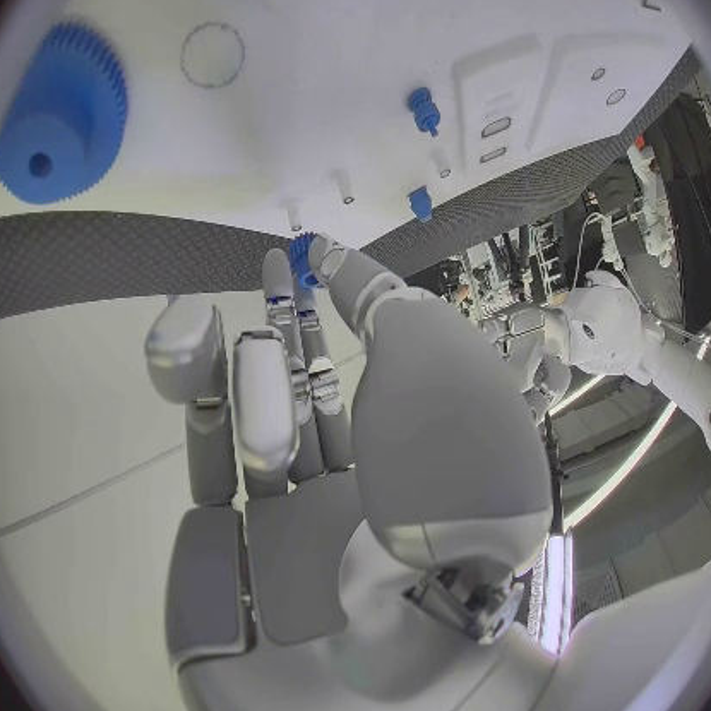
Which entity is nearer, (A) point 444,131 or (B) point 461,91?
(B) point 461,91

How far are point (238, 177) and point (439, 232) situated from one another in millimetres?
345

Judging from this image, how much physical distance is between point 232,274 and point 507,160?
315 mm

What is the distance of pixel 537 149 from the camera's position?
151mm

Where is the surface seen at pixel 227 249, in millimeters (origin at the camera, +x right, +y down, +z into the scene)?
(-119, -76, 185)

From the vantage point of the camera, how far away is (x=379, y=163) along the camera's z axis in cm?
14.7

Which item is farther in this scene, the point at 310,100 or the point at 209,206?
the point at 209,206

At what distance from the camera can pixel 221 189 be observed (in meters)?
0.11

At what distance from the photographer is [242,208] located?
0.456 ft

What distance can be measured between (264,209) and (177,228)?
2.62 inches

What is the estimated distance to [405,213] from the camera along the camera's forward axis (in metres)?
0.25

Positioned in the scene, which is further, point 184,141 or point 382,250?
point 382,250

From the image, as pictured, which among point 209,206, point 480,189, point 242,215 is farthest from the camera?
point 480,189

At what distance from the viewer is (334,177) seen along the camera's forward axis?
146mm

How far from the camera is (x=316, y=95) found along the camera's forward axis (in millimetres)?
79

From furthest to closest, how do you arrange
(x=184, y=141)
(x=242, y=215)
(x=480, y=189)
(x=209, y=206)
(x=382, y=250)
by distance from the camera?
(x=382, y=250)
(x=480, y=189)
(x=242, y=215)
(x=209, y=206)
(x=184, y=141)

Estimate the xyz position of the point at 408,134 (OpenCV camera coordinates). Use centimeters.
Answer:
(3.5, -11.7, 12.3)

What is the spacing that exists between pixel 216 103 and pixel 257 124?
0.02 m

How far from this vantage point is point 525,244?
576mm

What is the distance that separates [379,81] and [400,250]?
338 mm

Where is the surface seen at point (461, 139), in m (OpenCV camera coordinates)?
(0.080, -0.130, 0.132)

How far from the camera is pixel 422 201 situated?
19.7cm

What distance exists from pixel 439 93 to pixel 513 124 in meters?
0.08
